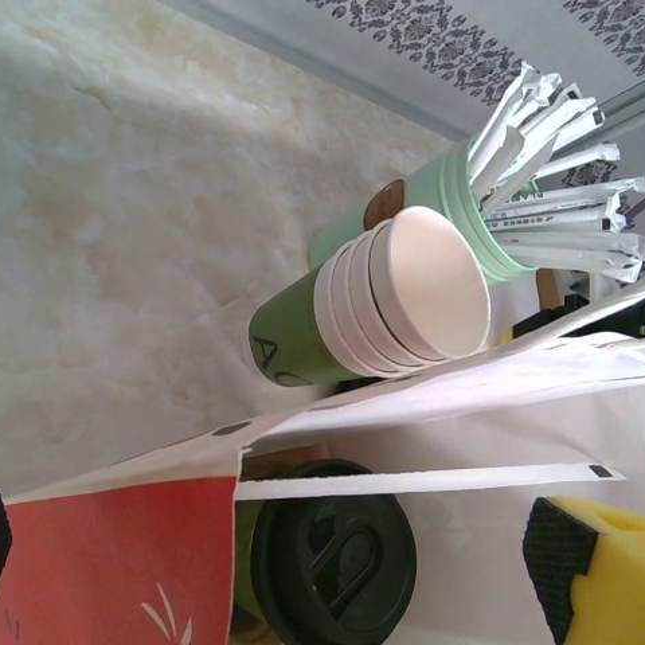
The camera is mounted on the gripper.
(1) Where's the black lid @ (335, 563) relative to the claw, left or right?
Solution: Confirmed: right.
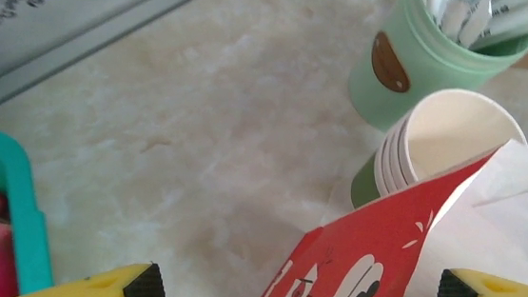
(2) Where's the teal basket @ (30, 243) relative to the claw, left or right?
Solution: Confirmed: left.
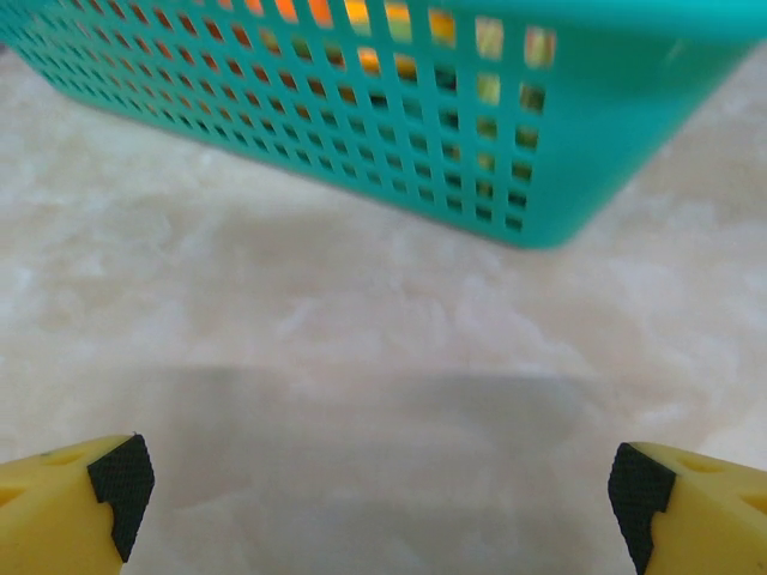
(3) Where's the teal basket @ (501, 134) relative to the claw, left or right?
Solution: Confirmed: right.
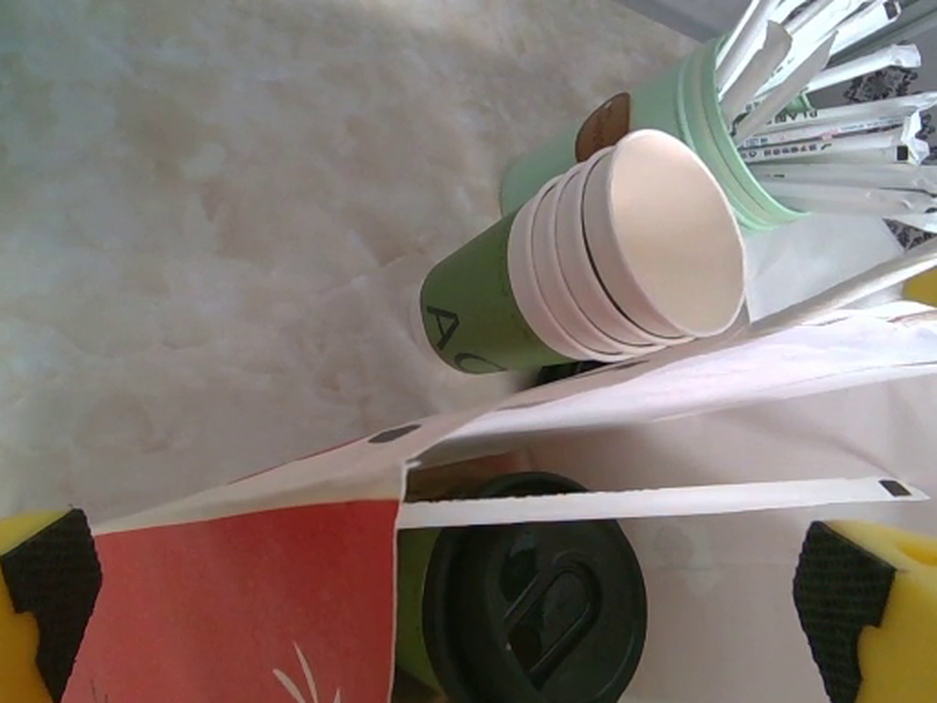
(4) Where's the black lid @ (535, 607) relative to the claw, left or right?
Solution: Confirmed: right.
